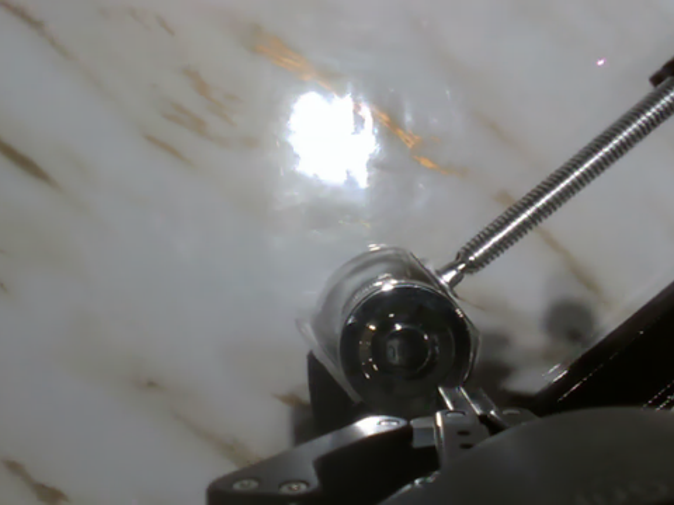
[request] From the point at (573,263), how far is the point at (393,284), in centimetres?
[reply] Close to 12.2 centimetres.
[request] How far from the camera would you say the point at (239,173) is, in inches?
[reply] About 13.0 inches from the camera.
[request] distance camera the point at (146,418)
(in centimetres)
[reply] 33.6 centimetres, roughly.
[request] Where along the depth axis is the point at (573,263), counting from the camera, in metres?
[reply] It's 0.329 metres away.
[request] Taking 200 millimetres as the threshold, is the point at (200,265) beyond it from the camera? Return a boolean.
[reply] true
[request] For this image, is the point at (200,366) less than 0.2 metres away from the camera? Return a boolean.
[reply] false
